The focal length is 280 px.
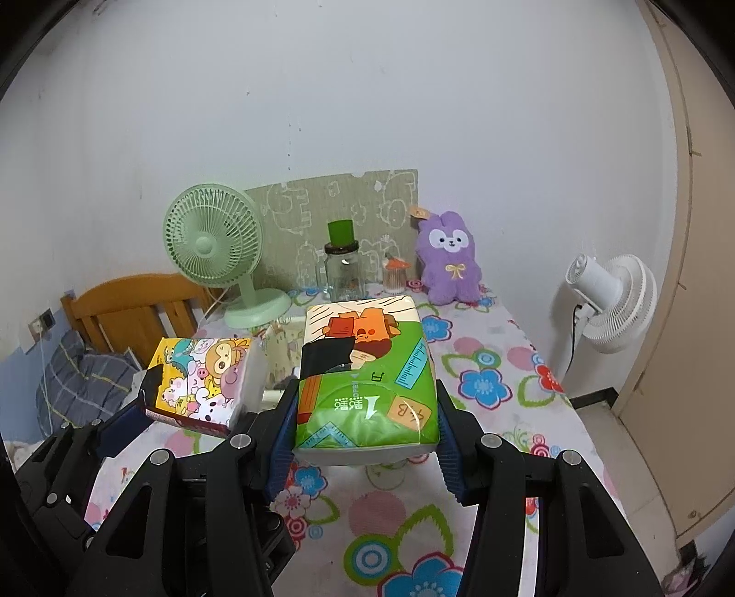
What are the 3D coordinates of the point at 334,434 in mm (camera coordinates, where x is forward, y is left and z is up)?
(90, 10, -41)

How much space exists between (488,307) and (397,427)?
53.2 cm

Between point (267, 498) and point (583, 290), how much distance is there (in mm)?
768

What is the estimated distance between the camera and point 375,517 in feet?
0.752

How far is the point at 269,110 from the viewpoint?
511 millimetres

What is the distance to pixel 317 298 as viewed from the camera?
674 millimetres

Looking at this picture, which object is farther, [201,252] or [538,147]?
[538,147]

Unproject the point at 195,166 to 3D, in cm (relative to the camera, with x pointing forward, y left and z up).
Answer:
(56.6, 44.1, 38.7)

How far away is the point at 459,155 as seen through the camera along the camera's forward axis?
567 millimetres

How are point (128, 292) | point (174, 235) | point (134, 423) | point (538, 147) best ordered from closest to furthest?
point (134, 423) → point (174, 235) → point (538, 147) → point (128, 292)

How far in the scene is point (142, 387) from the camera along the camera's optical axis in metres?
0.121

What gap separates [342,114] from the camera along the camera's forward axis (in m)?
0.525

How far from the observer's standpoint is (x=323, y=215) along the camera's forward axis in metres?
0.649

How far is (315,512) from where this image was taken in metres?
0.237

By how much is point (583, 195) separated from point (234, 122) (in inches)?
37.62

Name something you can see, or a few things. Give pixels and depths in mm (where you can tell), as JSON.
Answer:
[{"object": "white fan", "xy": [611, 299]}, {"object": "green tissue pack", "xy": [367, 381], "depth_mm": 101}]

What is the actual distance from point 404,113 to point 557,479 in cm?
68.7

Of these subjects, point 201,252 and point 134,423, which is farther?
point 201,252
